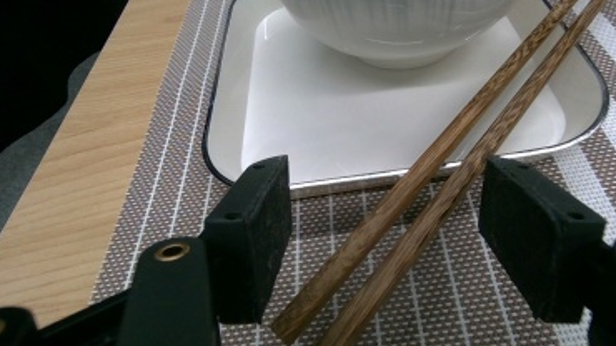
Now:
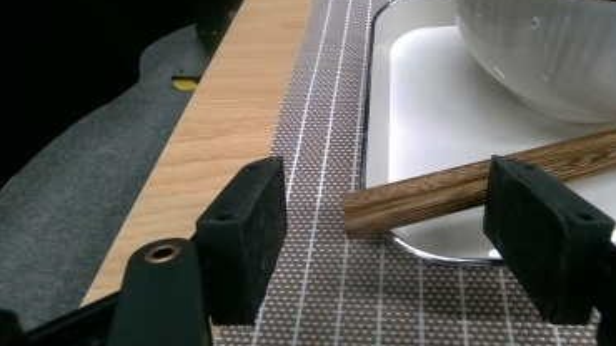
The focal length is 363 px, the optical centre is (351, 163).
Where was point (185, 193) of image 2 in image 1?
[68, 181]
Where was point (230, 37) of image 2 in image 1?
[114, 37]
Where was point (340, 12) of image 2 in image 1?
[216, 2]
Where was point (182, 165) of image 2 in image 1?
[66, 158]
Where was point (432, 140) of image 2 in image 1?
[283, 102]
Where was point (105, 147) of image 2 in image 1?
hidden
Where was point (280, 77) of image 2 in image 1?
[158, 68]
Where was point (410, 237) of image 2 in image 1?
hidden
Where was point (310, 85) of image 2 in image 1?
[185, 71]
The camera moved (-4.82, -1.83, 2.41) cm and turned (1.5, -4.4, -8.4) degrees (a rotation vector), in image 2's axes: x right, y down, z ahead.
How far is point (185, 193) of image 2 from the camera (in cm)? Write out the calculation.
In image 1: (68, 181)
Lens distortion: small
Corrected for the turn = (68, 181) rotated by (-1.5, 4.4, 8.4) degrees = (110, 152)
Disparity in x = 110 - 185 = -75 px
Pixels from centre = 110 - 351 = -241 px
Depth = (focal length × move right - pixels from centre × move ahead) / disparity = (363 × (-4.82) - (-241) × 2.41) / (-75) = (-1749.66 - (-580.81)) / (-75) = -1168.85 / (-75) = 15.6 cm
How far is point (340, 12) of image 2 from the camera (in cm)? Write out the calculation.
In image 1: (216, 2)
Lens distortion: small
Corrected for the turn = (216, 2) rotated by (-1.5, 4.4, 8.4) degrees = (271, 1)
Disparity in x = 271 - 340 = -69 px
Pixels from centre = 271 - 351 = -80 px
Depth = (focal length × move right - pixels from centre × move ahead) / disparity = (363 × (-4.82) - (-80) × 2.41) / (-69) = (-1749.66 - (-192.8)) / (-69) = -1556.86 / (-69) = 22.6 cm
